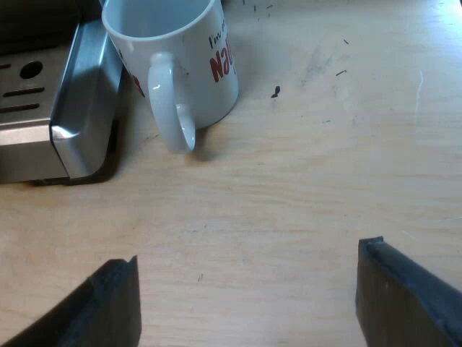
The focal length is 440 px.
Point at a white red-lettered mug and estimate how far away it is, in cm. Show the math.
Position in the image: (180, 65)
Opposite edges: (135, 82), (228, 35)
Apparent size = sqrt((228 - 135)**2 + (82 - 35)**2) = 104 px
True size ~ 7.6 cm
Depth = focal length * true size / apparent size = 440 * 7.6 / 104 = 32.2 cm
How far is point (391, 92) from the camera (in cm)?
34.8
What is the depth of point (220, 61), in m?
0.32
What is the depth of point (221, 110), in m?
0.35
